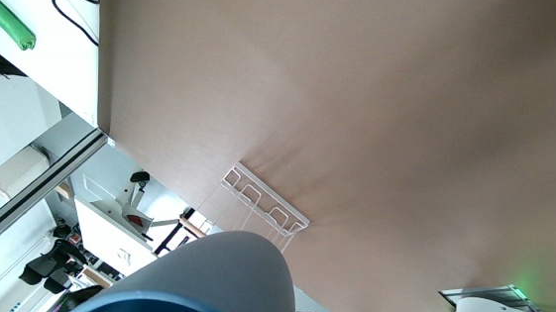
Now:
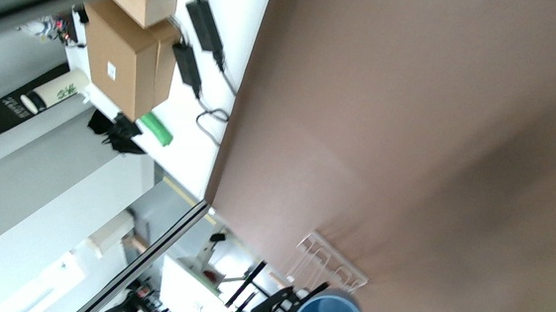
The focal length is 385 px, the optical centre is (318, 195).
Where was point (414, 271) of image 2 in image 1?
[367, 210]
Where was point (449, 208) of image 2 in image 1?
[419, 122]
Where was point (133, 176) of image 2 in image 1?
[29, 106]
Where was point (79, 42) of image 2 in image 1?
out of view
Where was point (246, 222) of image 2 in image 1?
[155, 153]
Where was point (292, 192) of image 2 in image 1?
[206, 110]
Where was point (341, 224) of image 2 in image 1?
[272, 151]
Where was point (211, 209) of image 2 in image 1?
[109, 139]
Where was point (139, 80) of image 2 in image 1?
out of view
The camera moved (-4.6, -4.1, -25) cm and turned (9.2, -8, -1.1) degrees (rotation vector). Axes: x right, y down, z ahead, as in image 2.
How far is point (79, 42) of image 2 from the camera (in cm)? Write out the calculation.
Match in image 1: out of view, so can't triangulate
Estimated depth ≈ 124.3 cm
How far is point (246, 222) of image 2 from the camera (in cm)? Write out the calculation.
Match in image 1: (155, 153)
Lens distortion: small
Corrected for the turn = (155, 153) rotated by (-9.2, 8, 1.1) degrees = (216, 213)
Disparity in x = 216 − 246 = -30 px
Pixels from centre = 216 − 318 = -102 px
Depth = (focal length × move right − pixels from centre × move ahead) ÷ disparity = (385 × (-4.6) − (-102) × (-25)) ÷ (-30) = (-1771 − 2550) ÷ (-30) = -4321 ÷ (-30) = 144.0 cm
